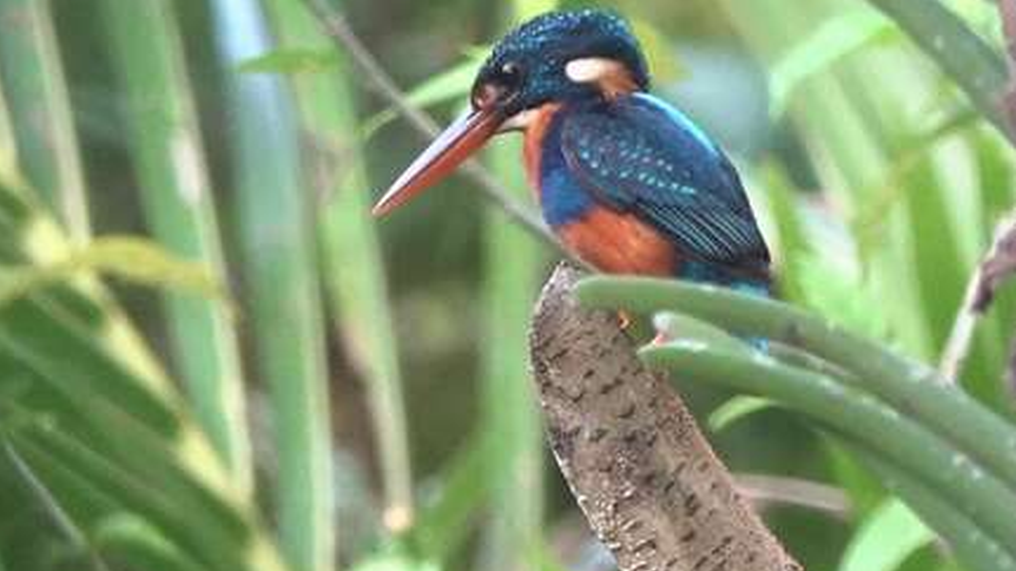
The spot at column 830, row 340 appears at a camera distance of 0.967 metres.
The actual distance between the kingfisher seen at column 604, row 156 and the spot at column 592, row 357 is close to 0.059 metres.
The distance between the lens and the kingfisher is 1.067 metres.
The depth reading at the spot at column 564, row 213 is 1.074 metres.
